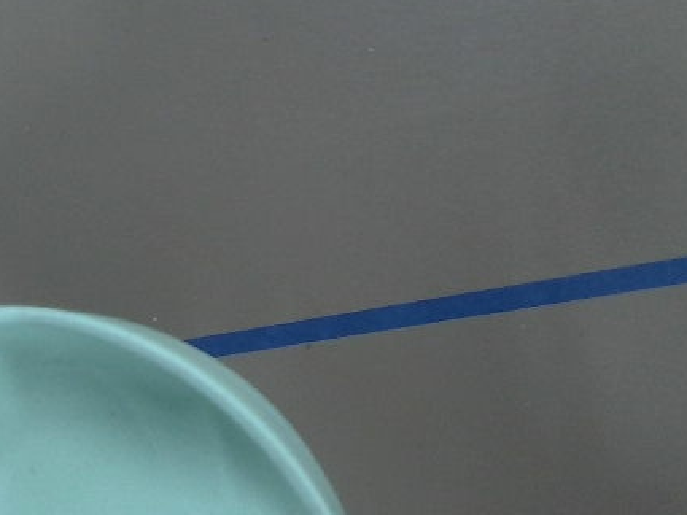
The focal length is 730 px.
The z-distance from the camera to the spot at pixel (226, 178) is 33.0 cm.
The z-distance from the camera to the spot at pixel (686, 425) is 30.1 cm.
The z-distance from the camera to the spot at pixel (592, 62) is 29.9 cm.
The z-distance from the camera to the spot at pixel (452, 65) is 30.9 cm.
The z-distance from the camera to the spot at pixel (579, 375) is 30.7 cm.
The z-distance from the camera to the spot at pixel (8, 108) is 34.8 cm.
